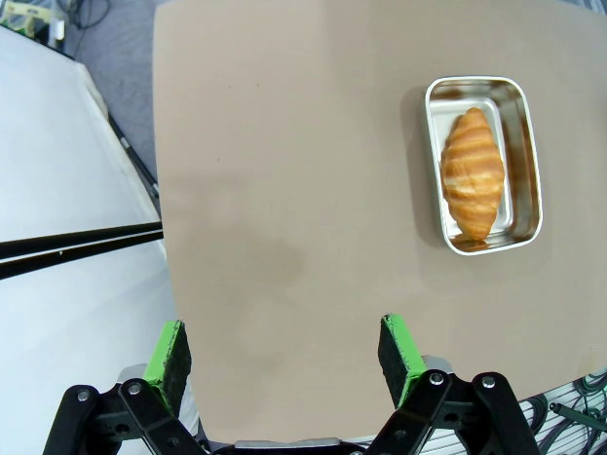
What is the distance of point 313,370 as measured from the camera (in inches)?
16.37

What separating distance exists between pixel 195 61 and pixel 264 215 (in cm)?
20.8

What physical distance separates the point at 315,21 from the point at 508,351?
49.4cm

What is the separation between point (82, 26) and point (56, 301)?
134.3 cm

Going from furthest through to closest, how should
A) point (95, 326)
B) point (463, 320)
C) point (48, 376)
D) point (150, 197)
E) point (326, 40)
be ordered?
1. point (150, 197)
2. point (95, 326)
3. point (48, 376)
4. point (463, 320)
5. point (326, 40)

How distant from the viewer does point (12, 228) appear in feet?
2.012

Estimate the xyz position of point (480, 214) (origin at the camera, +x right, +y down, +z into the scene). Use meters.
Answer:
(0.197, -0.014, 0.360)

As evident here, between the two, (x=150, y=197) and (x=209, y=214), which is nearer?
(x=209, y=214)

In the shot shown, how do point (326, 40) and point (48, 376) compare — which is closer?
point (326, 40)

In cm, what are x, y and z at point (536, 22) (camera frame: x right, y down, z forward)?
(32.8, -29.0, 36.0)

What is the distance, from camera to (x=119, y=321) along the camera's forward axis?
0.896 m

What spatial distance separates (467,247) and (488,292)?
0.085m

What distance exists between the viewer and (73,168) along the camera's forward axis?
0.951 metres

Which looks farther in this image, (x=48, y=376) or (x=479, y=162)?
(x=48, y=376)

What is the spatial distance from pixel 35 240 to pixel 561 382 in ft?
2.937

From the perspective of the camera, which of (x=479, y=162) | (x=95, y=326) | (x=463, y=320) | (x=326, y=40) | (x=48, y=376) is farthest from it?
(x=95, y=326)

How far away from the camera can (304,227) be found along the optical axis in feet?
1.312

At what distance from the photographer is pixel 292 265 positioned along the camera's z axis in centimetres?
40.4

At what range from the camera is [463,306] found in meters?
0.402

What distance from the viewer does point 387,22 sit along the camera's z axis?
1.223 feet

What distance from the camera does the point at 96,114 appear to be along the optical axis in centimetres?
124.2

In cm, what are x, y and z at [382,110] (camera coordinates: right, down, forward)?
(9.1, -13.4, 38.4)

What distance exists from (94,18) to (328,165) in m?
1.615
